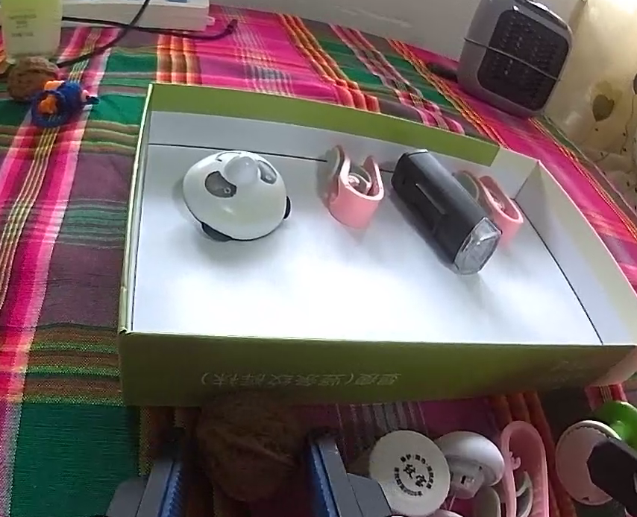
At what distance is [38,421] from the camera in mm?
107

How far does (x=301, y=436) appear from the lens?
0.112 m

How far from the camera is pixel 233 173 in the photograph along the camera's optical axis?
179 mm

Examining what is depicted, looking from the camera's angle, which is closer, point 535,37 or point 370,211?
point 370,211

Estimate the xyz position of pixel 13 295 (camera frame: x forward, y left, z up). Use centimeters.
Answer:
(13.3, 10.4, -1.0)

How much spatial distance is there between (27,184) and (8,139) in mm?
44

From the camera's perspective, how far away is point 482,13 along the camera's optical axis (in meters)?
0.410

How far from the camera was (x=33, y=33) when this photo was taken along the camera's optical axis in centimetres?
24.9

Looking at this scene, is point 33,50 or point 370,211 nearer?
point 370,211

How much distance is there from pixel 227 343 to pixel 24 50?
29.3cm

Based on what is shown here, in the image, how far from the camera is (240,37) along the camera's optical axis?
38.6 centimetres

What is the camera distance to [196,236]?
0.579ft

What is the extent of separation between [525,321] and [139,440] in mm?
178

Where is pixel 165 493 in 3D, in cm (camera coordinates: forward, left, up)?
(8.1, 3.0, -4.8)

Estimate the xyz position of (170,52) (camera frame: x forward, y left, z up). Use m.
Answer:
(0.315, 0.106, 0.162)

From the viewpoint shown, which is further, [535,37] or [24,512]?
[535,37]

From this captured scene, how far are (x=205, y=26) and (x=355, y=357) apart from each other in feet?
1.205

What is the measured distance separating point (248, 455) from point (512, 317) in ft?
0.500

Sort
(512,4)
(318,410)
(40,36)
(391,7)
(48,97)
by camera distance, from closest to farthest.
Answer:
1. (318,410)
2. (48,97)
3. (40,36)
4. (512,4)
5. (391,7)

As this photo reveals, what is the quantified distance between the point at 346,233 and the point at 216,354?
0.111 meters

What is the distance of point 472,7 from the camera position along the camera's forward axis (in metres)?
0.607

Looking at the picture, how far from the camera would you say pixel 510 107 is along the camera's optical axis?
18.25 inches

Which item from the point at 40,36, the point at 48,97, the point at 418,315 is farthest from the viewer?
the point at 40,36
